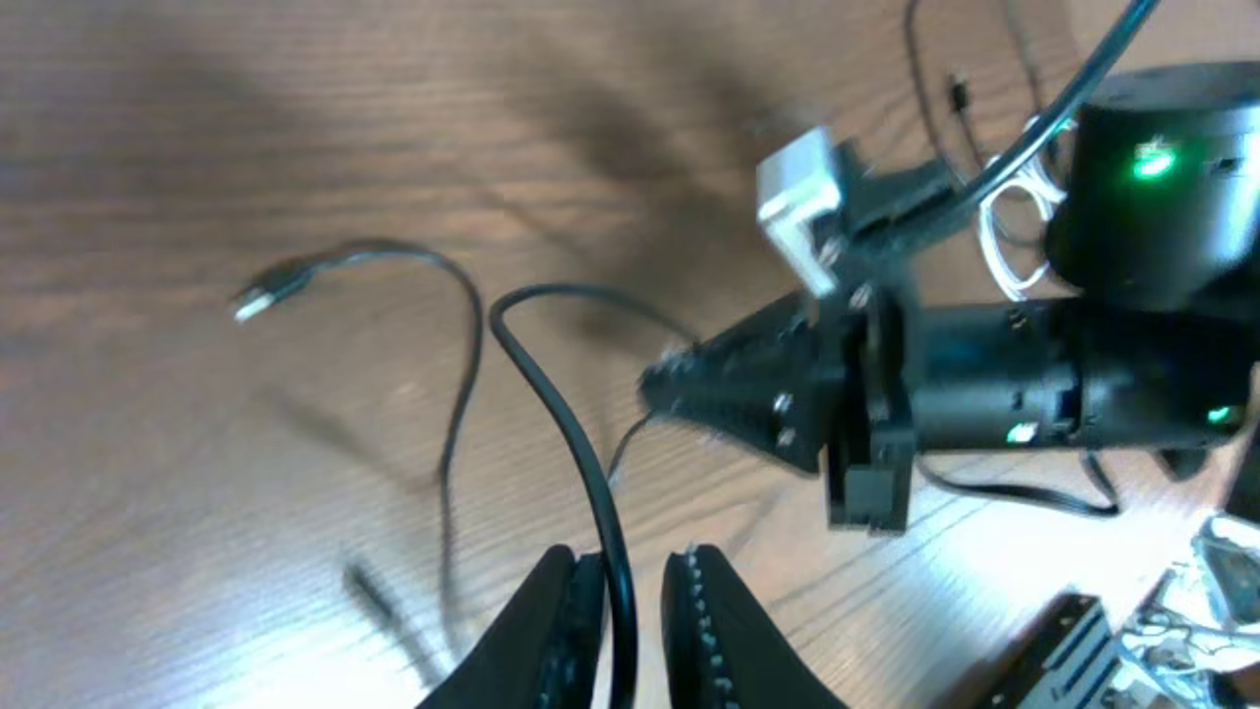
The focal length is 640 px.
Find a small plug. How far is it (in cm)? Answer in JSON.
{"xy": [286, 276], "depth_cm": 27.0}
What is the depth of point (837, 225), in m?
0.185
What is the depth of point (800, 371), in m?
0.225
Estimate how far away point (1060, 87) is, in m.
0.665
